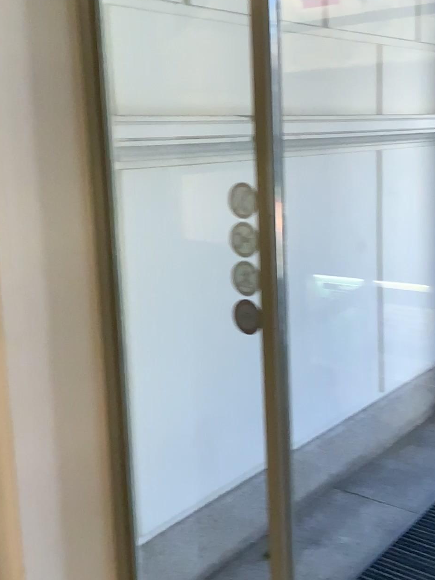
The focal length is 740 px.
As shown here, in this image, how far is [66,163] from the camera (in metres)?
2.21

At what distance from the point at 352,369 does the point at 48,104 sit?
234cm

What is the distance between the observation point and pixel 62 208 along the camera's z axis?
2232 millimetres

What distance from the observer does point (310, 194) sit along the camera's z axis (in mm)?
3422

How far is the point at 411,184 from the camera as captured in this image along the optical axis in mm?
4223

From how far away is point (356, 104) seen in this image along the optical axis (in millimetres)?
3685

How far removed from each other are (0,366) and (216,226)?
109 centimetres

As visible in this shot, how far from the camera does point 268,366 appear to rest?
1929mm

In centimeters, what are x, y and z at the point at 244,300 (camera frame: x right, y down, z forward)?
(8, 3, 206)

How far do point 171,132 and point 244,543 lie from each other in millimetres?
1775

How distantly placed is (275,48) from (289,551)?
2005 mm

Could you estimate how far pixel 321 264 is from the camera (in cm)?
356

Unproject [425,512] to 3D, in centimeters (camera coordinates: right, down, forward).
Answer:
(96, 103, 346)

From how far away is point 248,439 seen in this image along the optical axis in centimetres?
328

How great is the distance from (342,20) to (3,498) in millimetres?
2585

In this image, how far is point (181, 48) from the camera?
2.71 metres

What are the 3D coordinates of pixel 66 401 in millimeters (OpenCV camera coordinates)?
(-465, 341, 2336)
